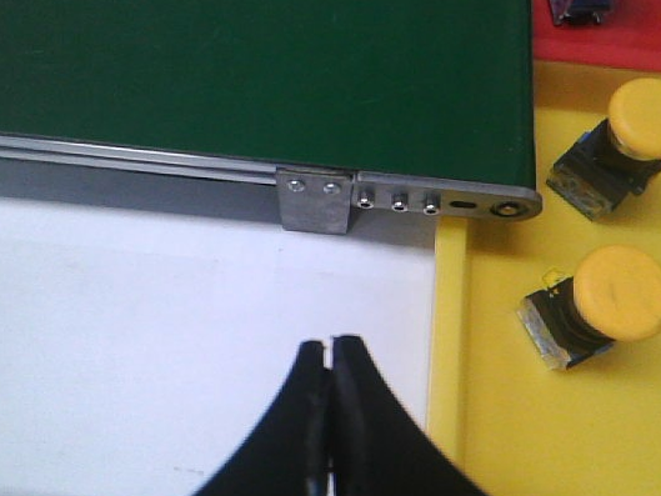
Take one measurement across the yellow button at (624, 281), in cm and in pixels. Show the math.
Physical size ≈ 3.7 cm
Edges: (624, 245), (624, 340)
Apparent size = 340 - 245 = 95 px
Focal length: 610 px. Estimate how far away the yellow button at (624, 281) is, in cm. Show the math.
Depth = focal length · physical size / apparent size = 610 · 3.7 / 95 = 23.8 cm
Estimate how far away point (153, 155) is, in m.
0.262
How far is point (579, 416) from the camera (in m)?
0.292
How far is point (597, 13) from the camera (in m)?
0.363
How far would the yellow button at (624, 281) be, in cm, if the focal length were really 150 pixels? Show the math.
Depth = focal length · physical size / apparent size = 150 · 3.7 / 95 = 5.8 cm
